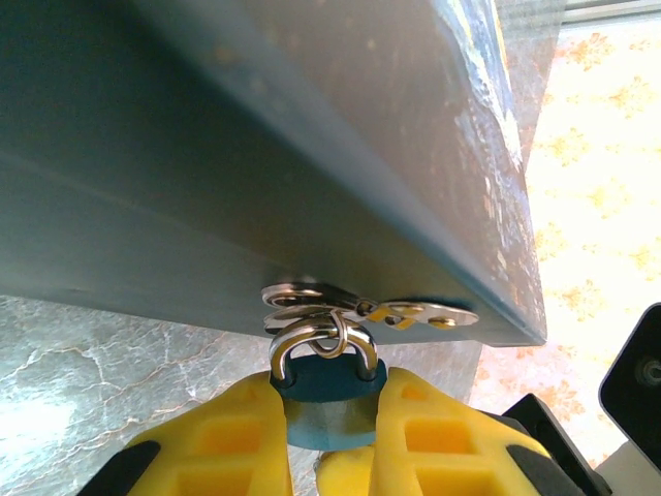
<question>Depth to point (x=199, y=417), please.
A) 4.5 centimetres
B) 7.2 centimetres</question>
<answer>B</answer>
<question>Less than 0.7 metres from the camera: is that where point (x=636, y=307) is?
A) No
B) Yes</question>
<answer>B</answer>
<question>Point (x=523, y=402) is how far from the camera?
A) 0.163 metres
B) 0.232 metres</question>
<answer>A</answer>
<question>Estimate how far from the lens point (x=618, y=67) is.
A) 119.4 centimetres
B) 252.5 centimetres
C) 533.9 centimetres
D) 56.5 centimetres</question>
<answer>D</answer>
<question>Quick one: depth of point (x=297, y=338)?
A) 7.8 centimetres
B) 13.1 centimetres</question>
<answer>A</answer>
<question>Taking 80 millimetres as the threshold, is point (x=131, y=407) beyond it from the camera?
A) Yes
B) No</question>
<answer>A</answer>
